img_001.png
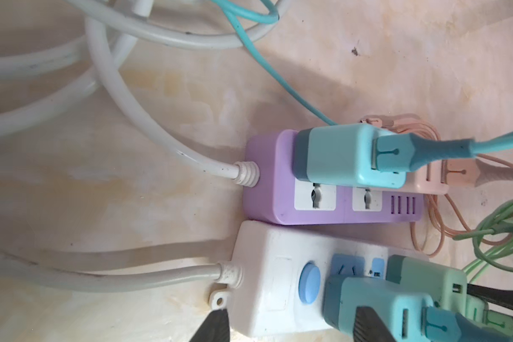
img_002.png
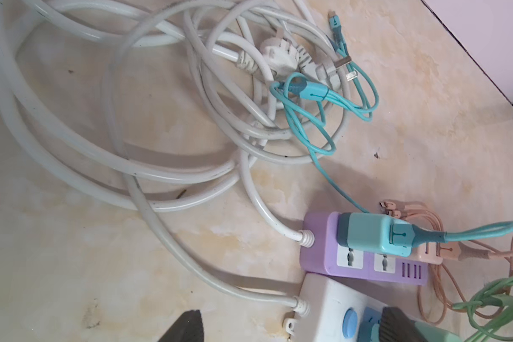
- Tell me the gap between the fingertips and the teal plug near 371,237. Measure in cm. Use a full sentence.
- The Euclidean distance from the gripper fingertips to the teal plug near 371,237 is 12.9 centimeters.
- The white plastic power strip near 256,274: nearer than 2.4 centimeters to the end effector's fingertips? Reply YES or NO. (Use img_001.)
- NO.
